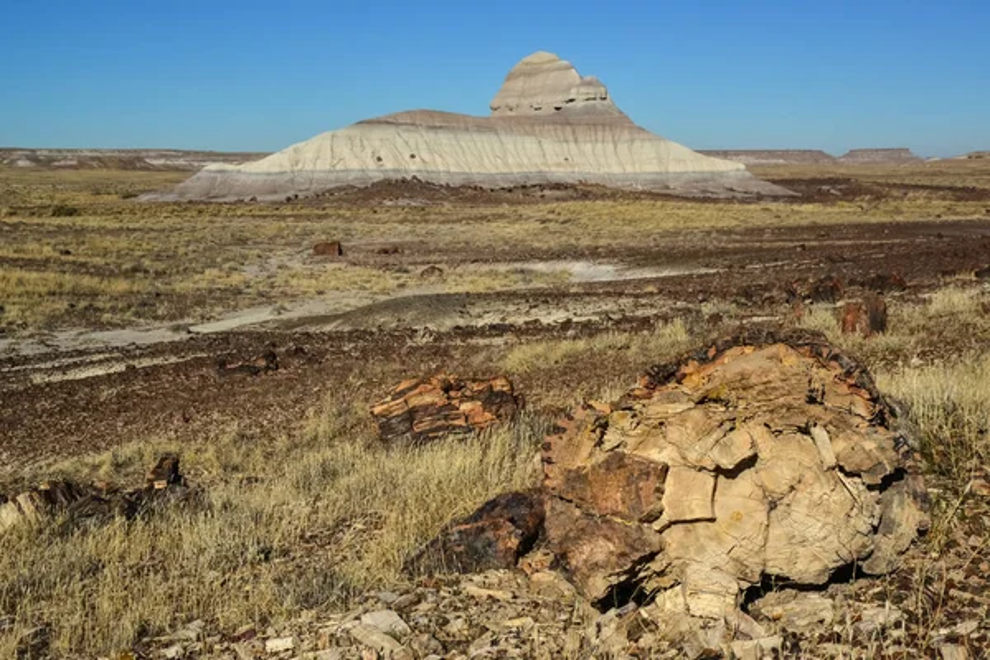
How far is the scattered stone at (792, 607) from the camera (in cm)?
355.5
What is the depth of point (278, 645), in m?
3.680
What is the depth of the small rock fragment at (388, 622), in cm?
377.7
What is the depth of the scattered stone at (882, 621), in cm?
333.4
